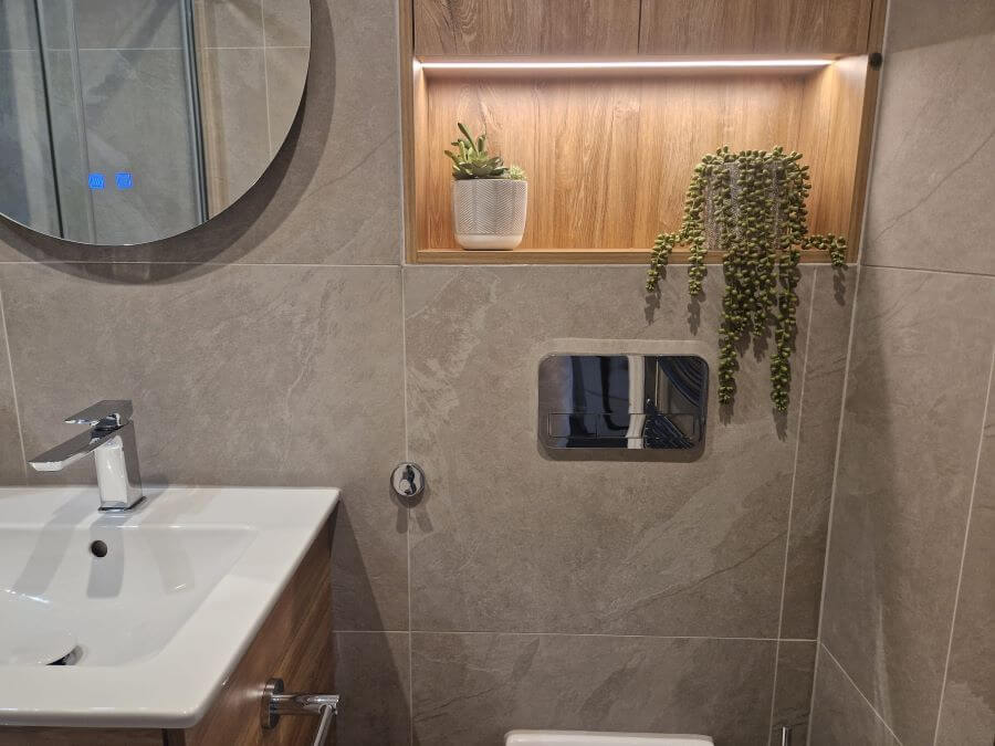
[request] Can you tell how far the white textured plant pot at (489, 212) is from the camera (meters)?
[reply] 1.51
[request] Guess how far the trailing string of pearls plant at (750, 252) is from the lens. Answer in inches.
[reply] 59
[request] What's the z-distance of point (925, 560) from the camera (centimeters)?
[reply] 138
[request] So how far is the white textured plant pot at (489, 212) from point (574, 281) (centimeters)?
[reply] 17
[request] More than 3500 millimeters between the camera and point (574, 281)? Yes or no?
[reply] No.
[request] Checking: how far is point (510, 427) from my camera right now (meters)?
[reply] 1.58
